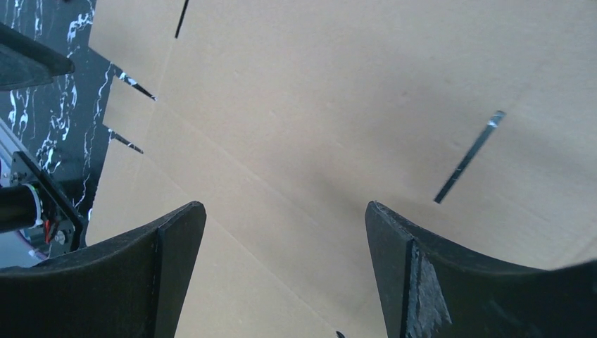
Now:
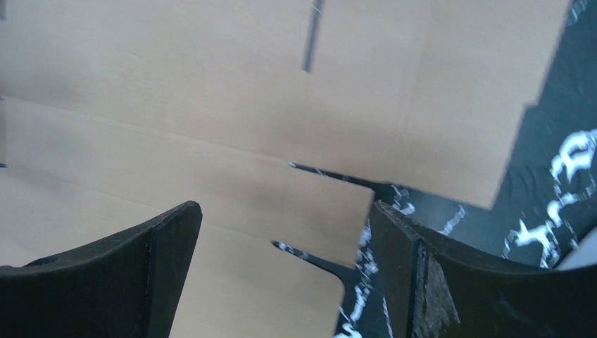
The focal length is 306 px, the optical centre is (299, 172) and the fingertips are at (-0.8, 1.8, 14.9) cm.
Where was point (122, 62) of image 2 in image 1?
[263, 112]
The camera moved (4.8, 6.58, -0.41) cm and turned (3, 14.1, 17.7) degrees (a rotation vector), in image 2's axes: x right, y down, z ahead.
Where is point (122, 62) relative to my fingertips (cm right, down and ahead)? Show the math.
In image 1: (263, 112)
Lens distortion: small
Without the rotation = (263, 112) rotated by (-3, -14.1, -17.7) degrees = (169, 151)
Disparity in y = 151 - 62 = 89 px
Pixels from centre = 151 - 172 = -21 px
Depth = (focal length * move down - pixels from centre * move ahead) / disparity = (306 * 6.58 - (-21) * (-0.41)) / 89 = (2013.48 - 8.61) / 89 = 2004.87 / 89 = 22.5 cm
Right of the camera = (x - centre x) * depth / focal length = (122 - 299) * 22.5 / 306 = -13.0 cm
Down from the camera = (y - centre y) * depth / focal length = (62 - 172) * 22.5 / 306 = -8.1 cm
Offset = (right, down, depth) - fingertips = (-13.0, -8.1, 22.5) - (-0.8, 1.8, 14.9) = (-12.2, -9.9, 7.6) cm
If I closed now, would that point be between the fingertips? no
